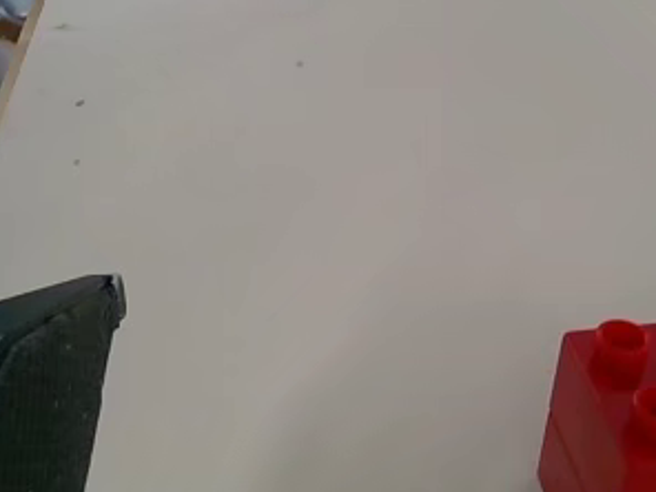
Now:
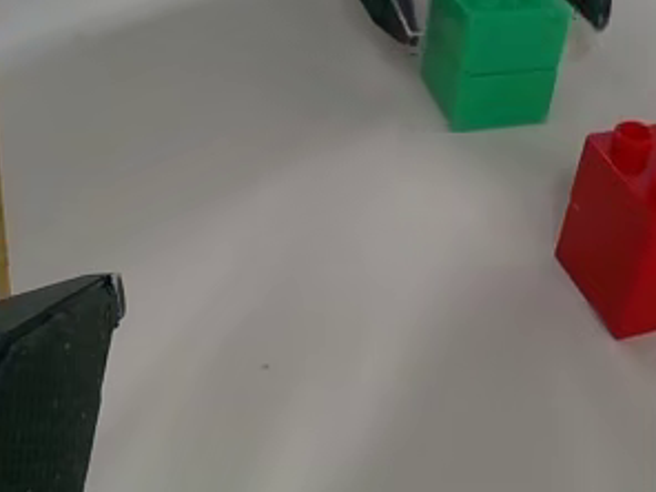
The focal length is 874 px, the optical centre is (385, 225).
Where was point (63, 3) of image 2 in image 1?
[83, 127]
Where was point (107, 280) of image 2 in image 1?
on the gripper
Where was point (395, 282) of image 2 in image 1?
[331, 490]
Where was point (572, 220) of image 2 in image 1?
[555, 436]
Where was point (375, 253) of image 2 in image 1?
[319, 449]
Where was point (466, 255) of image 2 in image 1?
[429, 462]
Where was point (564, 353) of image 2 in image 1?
out of view
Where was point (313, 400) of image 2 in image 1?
out of view
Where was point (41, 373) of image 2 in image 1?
on the gripper
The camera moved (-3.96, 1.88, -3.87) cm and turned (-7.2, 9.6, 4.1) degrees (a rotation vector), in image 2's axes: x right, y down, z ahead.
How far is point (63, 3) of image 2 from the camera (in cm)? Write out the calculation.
In image 1: (83, 127)
Lens distortion: small
Without the rotation = (83, 127) rotated by (7.2, -9.6, -4.1) degrees = (-113, 31)
Disparity in x = -113 − 63 = -176 px
Pixels from centre = -113 − 385 = -498 px
Depth = (focal length × move right − pixels from centre × move ahead) ÷ disparity = (874 × (-3.96) − (-498) × (-3.87)) ÷ (-176) = (-3461.04 − 1927.26) ÷ (-176) = -5388.3 ÷ (-176) = 30.6 cm
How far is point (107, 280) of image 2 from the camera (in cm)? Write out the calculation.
In image 1: it moves with the camera, so can't triangulate
Depth by eye ≈ 9.7 cm
